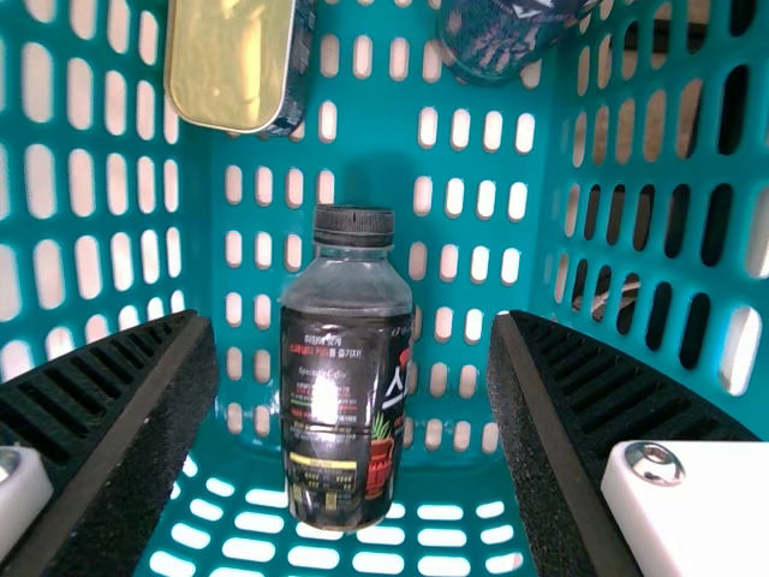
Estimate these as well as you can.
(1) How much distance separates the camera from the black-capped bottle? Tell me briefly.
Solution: It's 21.7 centimetres away.
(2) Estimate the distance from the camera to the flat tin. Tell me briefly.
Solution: Roughly 21.0 centimetres from the viewpoint.
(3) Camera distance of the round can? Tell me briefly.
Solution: 17.5 centimetres from the camera.
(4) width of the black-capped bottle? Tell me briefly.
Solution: Maybe 6.0 centimetres.
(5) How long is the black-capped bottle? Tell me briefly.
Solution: It comes to about 16.2 centimetres.
